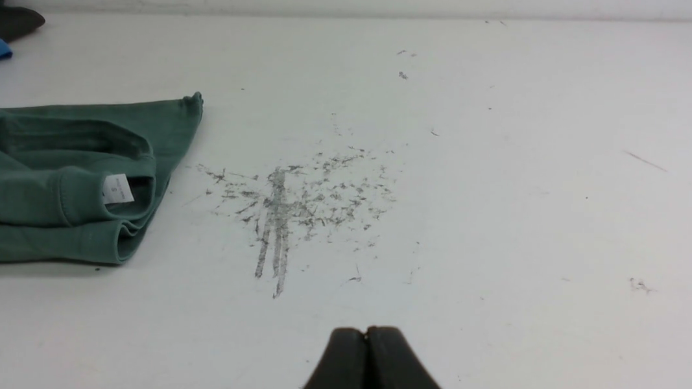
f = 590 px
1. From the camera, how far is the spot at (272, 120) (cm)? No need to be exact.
54 cm
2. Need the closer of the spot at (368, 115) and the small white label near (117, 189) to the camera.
the small white label near (117, 189)
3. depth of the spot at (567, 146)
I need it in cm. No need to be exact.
48 cm
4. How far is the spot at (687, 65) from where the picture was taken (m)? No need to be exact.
0.61 m
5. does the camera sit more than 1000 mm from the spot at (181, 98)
no
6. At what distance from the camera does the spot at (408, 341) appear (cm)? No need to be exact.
31 cm
